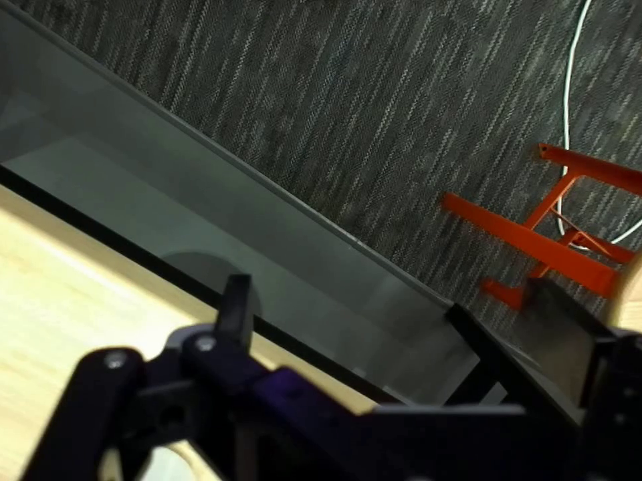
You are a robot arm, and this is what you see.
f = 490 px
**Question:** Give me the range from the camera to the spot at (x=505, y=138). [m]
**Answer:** 1.25 m.

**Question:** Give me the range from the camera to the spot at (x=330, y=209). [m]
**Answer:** 1.29 m.

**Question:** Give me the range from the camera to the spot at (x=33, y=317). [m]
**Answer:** 0.32 m.

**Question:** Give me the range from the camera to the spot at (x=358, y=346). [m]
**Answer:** 1.38 m.

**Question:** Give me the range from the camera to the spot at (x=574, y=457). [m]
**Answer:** 0.08 m.

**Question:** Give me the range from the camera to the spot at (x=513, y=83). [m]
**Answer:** 1.22 m.

